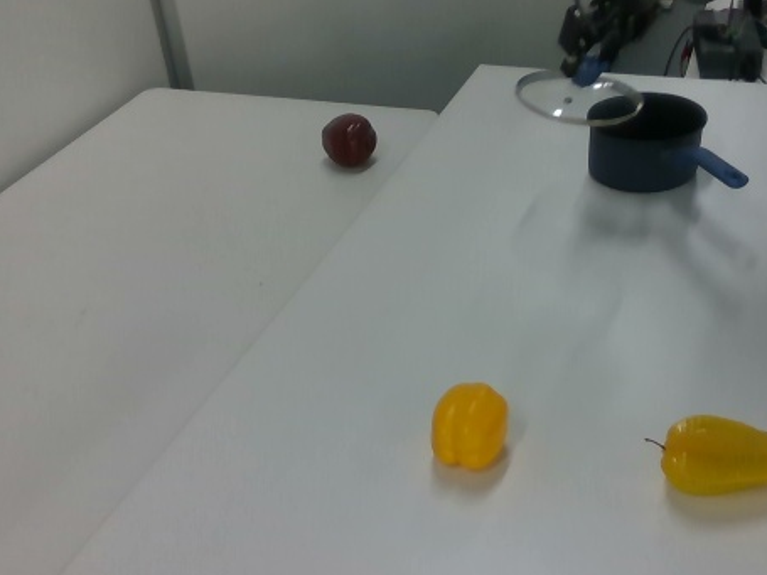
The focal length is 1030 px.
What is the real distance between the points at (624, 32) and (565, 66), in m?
0.083
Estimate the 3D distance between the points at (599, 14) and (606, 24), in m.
0.023
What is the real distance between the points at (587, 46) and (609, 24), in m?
0.039
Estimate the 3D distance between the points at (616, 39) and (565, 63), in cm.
7.6
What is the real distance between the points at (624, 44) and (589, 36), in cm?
6.9
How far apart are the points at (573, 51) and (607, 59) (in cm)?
9.1
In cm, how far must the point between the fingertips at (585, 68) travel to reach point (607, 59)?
3.1
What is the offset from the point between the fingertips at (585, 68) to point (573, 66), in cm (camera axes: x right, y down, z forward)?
-2.1, 0.7, -3.4
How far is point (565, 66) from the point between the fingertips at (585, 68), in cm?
4.2
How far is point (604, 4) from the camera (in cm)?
123.2
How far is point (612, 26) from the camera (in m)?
1.259
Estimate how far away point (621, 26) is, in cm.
128.4
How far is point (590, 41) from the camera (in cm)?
127.6
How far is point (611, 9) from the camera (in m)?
1.242
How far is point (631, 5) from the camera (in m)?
1.219
